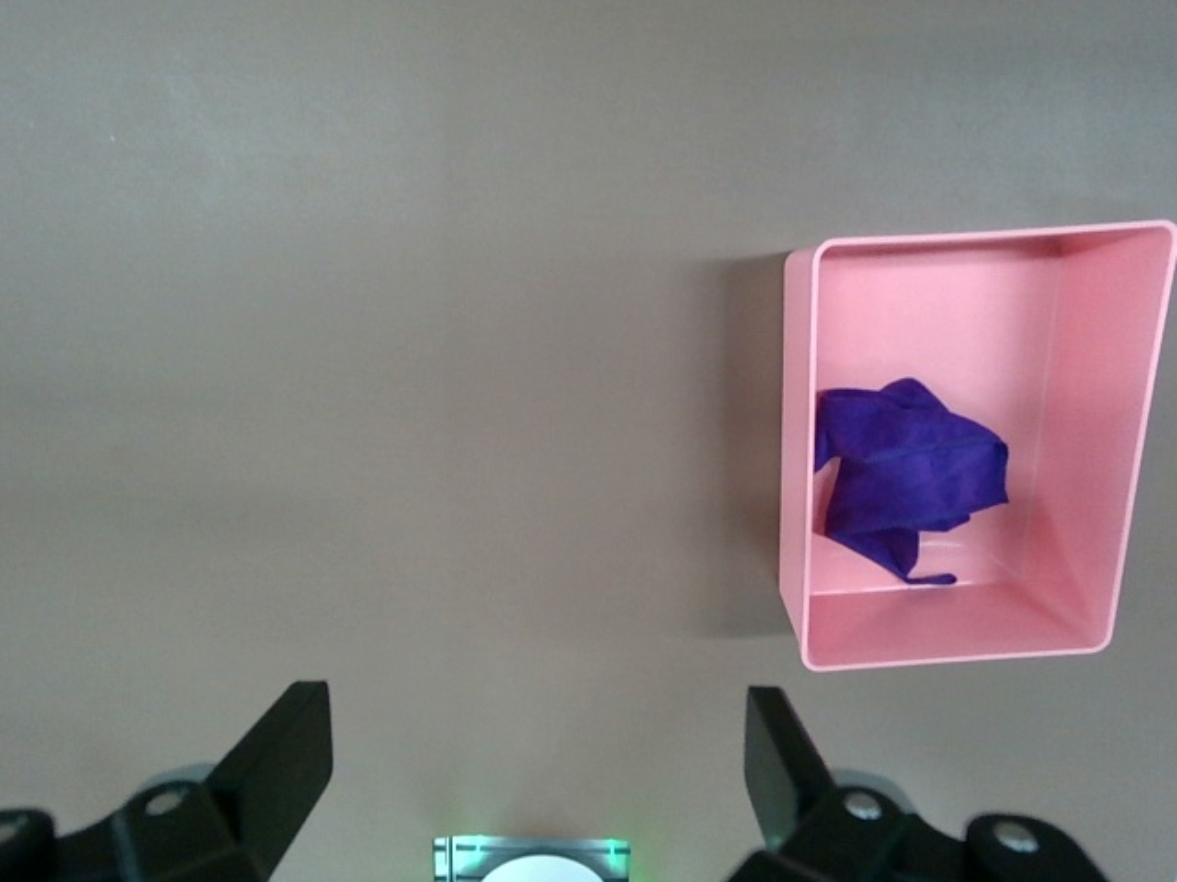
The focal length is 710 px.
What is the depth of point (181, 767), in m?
0.68
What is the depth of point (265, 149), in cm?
53.0
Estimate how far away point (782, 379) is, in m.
0.59
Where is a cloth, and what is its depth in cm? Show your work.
Location: (922, 467)
Opposite edges: (849, 546), (941, 404)
Apparent size = sqrt((941 - 849)^2 + (546 - 404)^2) = 169 px
Physical size ≈ 13.9 cm
Depth = focal length * physical size / apparent size = 710 * 13.9 / 169 = 58.4 cm
